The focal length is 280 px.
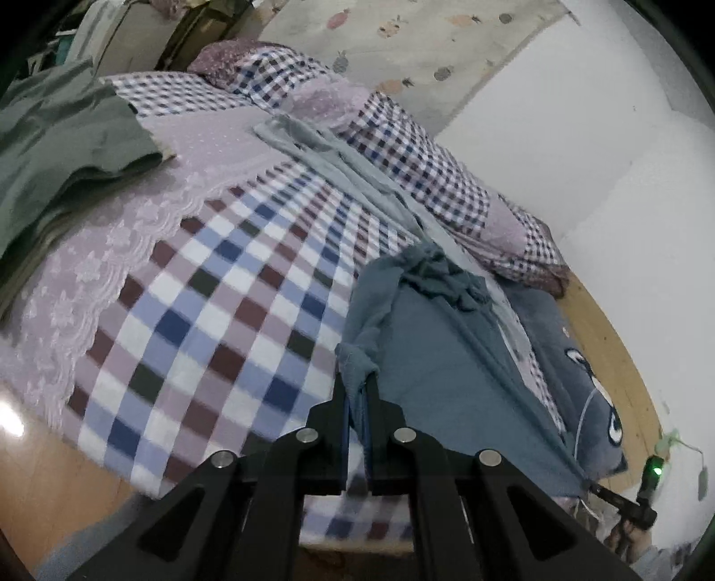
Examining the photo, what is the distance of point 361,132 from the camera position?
76.0cm

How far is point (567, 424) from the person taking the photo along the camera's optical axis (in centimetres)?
61.7

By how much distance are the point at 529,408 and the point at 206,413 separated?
19.05 inches

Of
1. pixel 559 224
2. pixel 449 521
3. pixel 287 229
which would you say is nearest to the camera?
pixel 449 521

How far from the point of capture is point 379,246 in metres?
0.49

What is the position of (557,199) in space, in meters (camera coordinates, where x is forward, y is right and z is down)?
(1.246, 1.260, -0.678)

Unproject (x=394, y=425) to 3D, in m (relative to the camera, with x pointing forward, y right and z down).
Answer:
(0.086, 0.014, 0.039)

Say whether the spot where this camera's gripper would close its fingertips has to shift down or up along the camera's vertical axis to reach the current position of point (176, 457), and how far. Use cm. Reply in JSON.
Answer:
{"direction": "down", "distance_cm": 6.5}

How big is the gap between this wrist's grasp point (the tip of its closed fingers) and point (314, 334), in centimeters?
12.1

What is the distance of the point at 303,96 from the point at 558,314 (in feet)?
4.45

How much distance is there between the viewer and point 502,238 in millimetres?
989

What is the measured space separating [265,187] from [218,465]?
0.39 m

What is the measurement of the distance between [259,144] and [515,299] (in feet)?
3.93

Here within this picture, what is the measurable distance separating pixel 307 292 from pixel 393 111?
0.95 metres

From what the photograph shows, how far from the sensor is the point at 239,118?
19.36 inches

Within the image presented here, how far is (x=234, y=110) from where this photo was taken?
1.685 ft

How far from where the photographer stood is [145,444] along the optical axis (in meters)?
0.13

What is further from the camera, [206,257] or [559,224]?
[559,224]

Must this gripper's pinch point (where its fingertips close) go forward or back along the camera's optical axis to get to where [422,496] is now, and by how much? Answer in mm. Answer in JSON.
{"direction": "back", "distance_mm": 79}

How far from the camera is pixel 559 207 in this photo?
127.4cm

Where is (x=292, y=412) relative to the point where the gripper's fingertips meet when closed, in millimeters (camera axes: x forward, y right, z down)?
(66, -46, 44)

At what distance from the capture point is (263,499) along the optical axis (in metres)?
0.05

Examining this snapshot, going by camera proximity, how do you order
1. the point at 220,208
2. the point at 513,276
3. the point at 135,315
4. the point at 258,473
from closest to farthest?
the point at 258,473 < the point at 135,315 < the point at 220,208 < the point at 513,276

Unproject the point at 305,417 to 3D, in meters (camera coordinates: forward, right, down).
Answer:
(0.200, -0.036, 0.084)

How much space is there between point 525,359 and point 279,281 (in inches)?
34.01

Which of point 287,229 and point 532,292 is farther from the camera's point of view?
point 532,292

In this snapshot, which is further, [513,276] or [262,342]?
[513,276]
